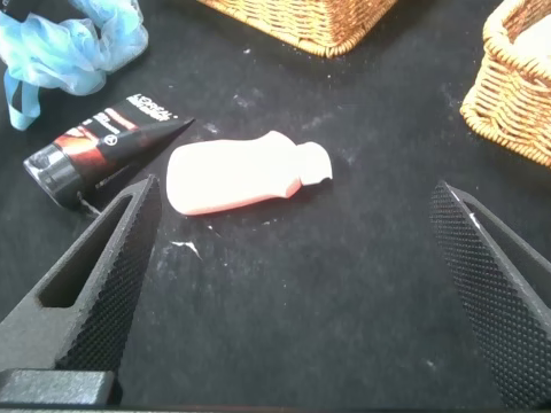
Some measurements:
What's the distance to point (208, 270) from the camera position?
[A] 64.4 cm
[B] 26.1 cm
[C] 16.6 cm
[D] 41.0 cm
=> B
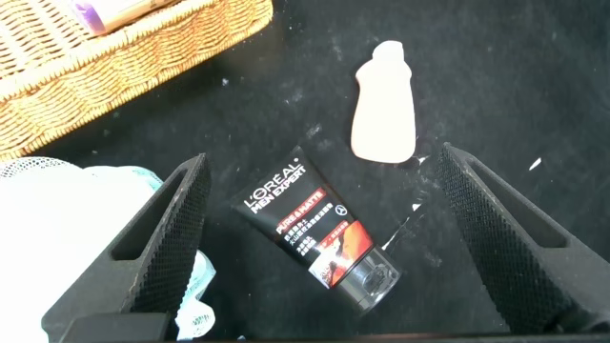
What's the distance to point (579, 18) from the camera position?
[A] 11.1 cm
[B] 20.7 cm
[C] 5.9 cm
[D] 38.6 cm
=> D
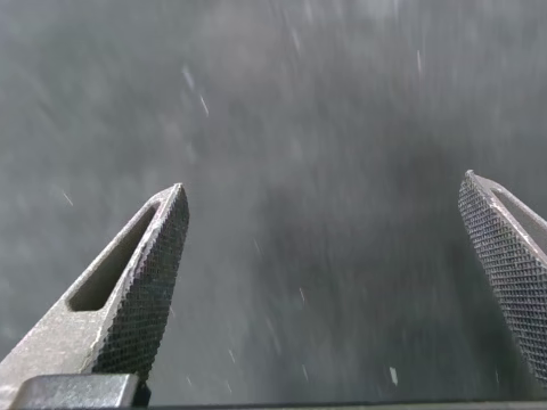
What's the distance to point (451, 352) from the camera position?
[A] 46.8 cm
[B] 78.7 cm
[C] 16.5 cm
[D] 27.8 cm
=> C
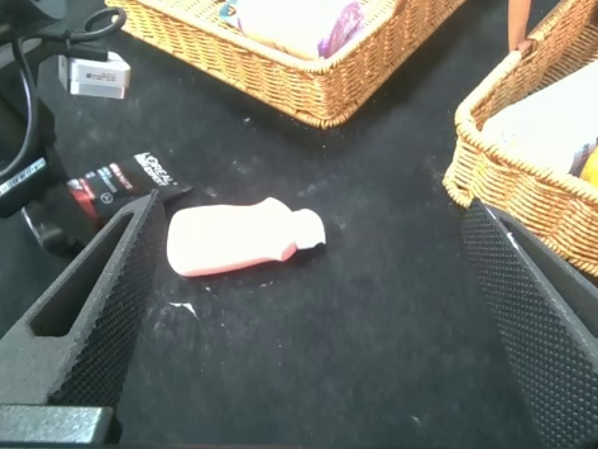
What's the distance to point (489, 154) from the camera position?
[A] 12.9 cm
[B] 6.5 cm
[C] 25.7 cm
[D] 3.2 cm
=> C
